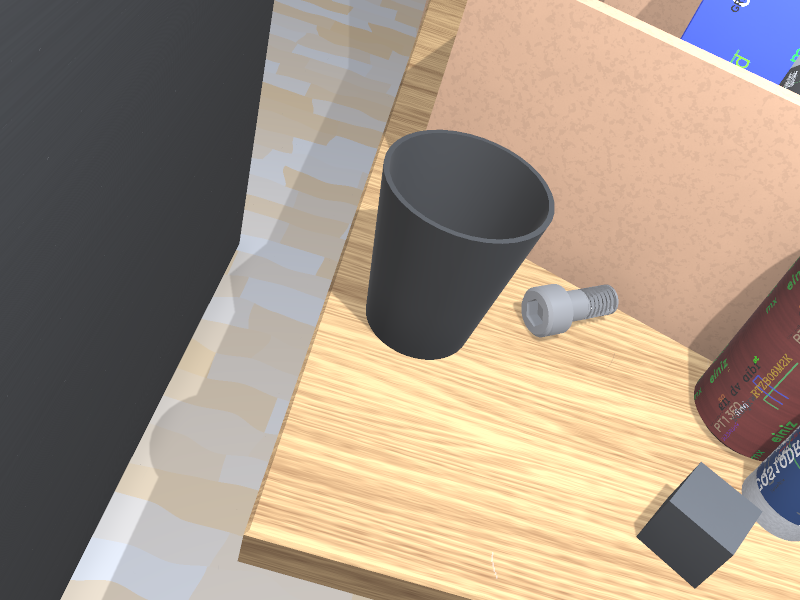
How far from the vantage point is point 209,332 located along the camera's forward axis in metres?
1.30

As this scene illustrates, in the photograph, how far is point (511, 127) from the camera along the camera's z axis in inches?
19.33

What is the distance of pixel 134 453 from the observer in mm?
1117

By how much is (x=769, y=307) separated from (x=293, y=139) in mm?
1426

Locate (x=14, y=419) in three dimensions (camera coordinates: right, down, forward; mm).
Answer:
(-314, 97, 645)

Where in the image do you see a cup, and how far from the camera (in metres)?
[437,262], 0.387 metres

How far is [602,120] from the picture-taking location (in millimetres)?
460

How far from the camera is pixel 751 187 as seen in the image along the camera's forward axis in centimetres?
44.0

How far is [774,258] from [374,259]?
0.23 meters

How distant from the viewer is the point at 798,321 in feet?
1.31

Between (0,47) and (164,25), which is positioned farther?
(164,25)

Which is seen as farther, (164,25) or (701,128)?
(164,25)

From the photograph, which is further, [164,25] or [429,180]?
[164,25]

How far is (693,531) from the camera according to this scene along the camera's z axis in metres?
0.38

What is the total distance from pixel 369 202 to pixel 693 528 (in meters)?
0.29

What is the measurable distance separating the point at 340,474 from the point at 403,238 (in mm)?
119

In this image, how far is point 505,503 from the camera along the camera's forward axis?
398mm

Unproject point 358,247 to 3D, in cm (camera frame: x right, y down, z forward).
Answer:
(-2.6, -3.4, 50.5)
